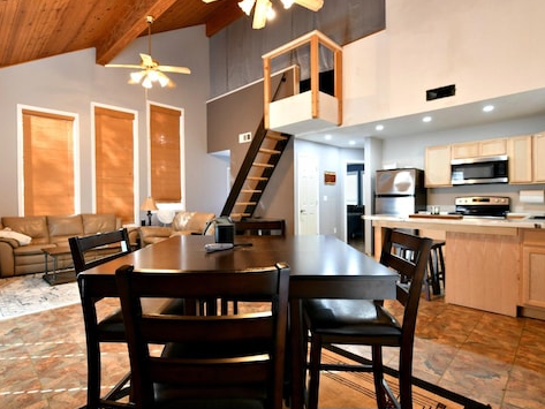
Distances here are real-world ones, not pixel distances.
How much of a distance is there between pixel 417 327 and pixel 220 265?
87.1 inches

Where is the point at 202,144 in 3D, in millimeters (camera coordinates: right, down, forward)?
(-1775, -1493, 7913)

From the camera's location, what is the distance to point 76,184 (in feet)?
19.3

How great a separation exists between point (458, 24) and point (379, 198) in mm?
2791

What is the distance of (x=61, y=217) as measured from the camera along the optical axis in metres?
5.47

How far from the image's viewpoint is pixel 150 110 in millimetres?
6961

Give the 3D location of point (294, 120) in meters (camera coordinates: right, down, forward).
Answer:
(0.32, -1.29, 4.94)

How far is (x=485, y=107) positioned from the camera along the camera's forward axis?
13.7 ft

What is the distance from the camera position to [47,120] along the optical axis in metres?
5.55

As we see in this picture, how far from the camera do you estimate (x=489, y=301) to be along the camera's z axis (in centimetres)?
317

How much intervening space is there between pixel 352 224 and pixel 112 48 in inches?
264

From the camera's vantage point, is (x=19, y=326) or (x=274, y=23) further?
(x=274, y=23)

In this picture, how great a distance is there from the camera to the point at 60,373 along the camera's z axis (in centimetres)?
197

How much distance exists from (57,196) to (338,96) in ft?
17.3

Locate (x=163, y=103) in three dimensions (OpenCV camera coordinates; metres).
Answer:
(-2.52, -2.31, 7.18)

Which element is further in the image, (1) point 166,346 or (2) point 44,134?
(2) point 44,134

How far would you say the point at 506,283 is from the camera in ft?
10.1

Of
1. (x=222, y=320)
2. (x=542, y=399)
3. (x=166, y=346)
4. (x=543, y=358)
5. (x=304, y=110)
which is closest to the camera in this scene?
(x=222, y=320)

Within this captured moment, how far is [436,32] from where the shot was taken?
4155 millimetres

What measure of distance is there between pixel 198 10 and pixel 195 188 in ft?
13.1

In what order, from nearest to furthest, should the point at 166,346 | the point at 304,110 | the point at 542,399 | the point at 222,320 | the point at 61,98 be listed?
the point at 222,320 → the point at 166,346 → the point at 542,399 → the point at 304,110 → the point at 61,98

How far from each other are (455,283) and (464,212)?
2410 mm

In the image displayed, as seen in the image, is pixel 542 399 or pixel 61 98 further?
pixel 61 98
